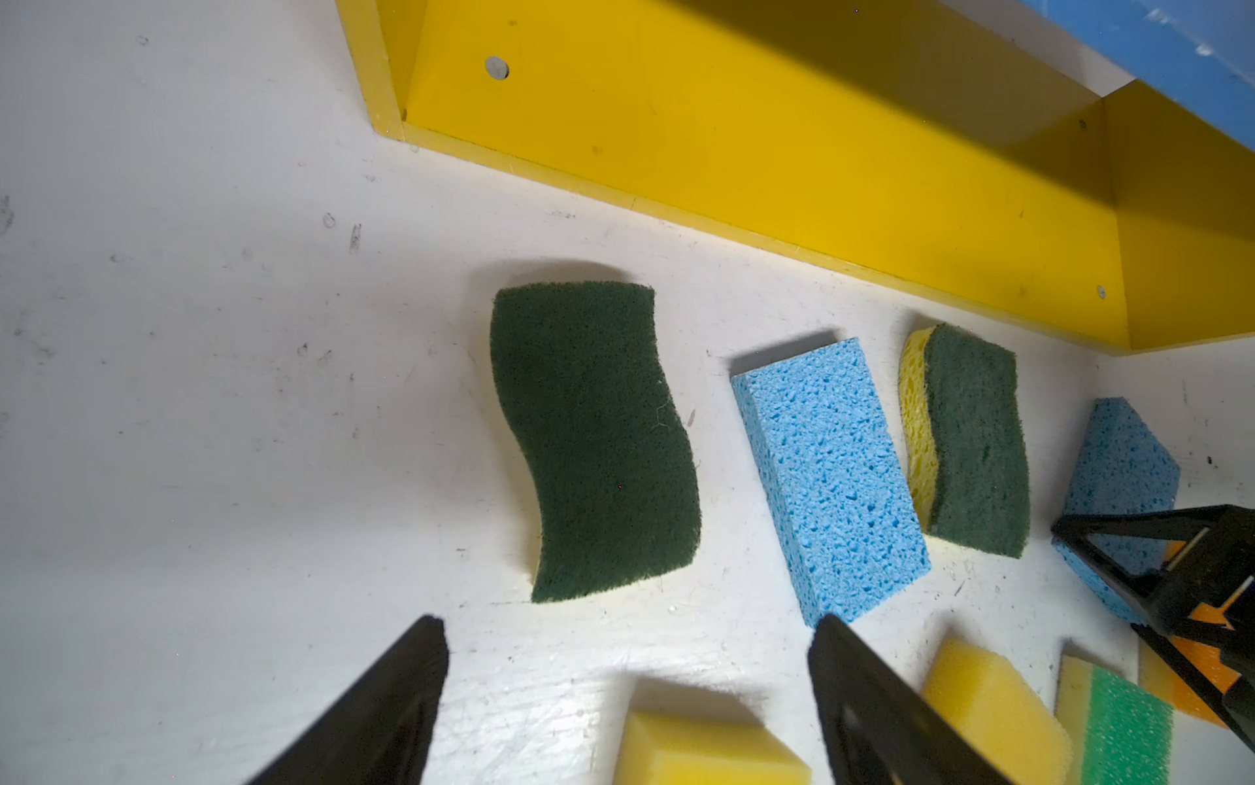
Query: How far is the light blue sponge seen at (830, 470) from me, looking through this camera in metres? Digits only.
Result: 0.216
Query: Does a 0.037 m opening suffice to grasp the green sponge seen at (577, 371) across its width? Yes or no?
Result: no
